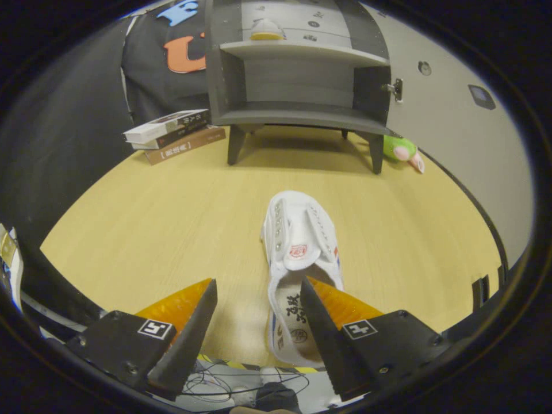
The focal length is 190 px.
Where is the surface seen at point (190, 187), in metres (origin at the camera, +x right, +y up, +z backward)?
(-0.164, 0.046, -0.336)

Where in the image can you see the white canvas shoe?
[302, 253]

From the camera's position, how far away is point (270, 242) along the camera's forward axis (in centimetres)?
19.2

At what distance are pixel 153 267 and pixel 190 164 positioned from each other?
0.310m

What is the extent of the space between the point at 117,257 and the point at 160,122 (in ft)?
1.394

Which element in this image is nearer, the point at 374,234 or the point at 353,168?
the point at 374,234

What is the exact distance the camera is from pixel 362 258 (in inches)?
8.10

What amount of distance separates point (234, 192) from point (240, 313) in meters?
0.226

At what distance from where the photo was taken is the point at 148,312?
0.075m

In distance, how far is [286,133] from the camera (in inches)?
23.06

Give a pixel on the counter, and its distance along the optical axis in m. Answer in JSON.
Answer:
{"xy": [158, 230], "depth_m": 0.242}

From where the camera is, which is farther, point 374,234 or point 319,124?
point 319,124

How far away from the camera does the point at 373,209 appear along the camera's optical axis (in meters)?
0.288

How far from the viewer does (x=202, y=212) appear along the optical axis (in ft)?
0.912

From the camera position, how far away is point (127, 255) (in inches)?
7.72

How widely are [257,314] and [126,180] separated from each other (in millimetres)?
464

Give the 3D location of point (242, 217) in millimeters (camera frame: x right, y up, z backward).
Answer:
(-48, -17, -271)

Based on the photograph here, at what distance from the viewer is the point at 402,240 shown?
0.226 metres

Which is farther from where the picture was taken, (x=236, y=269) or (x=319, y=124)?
(x=319, y=124)
